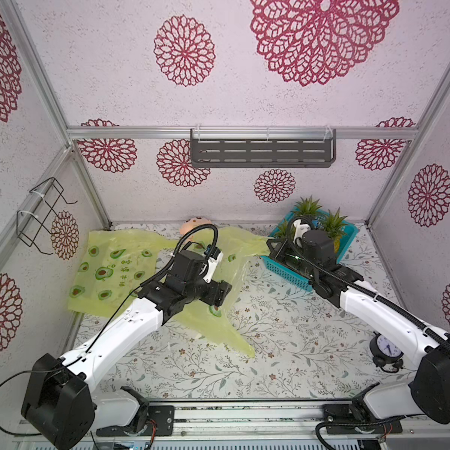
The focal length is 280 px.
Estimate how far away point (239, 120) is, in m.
0.933
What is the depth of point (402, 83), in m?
0.848
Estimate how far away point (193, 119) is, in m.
0.930
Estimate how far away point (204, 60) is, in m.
0.797
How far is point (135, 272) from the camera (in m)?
1.067
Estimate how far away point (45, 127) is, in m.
0.870
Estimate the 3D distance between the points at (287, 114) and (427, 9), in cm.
41.2
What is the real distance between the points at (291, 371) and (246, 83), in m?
0.885
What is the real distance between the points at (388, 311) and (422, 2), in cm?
79.1
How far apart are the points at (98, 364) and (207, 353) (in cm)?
48.2
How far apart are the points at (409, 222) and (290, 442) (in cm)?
84.3
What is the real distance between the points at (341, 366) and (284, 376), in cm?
18.0
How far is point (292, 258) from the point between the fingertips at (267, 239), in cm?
13.3
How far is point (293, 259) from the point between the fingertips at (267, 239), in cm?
13.5
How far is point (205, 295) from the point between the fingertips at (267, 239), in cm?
24.7
